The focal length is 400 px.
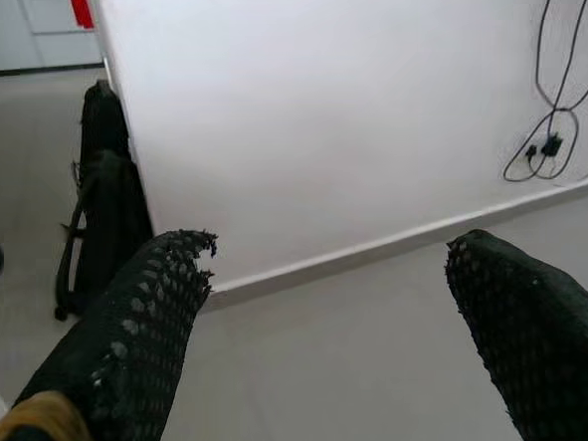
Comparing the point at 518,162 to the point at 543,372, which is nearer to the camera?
the point at 543,372

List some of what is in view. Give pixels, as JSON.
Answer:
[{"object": "black bag", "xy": [107, 186]}]

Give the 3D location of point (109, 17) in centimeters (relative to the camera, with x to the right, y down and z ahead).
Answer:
(-33.5, -37.0, 73.1)

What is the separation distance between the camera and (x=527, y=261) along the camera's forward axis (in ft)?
0.259

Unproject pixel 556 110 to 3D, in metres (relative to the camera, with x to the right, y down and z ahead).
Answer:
(0.896, -0.373, 1.379)

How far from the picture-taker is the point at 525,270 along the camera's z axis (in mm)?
77

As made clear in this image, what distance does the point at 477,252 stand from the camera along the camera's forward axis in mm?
88

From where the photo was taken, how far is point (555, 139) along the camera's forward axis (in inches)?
57.35

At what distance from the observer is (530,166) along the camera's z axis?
148.4 cm

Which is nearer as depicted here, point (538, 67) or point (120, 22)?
point (120, 22)

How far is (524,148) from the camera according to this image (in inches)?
55.49

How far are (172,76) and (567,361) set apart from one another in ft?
2.859

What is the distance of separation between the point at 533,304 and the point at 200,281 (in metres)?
0.068

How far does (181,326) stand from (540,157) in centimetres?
169.7

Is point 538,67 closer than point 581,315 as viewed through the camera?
No

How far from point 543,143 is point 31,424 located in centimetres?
168.7

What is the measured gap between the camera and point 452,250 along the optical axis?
0.320 ft

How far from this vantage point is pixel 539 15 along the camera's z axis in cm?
111.5
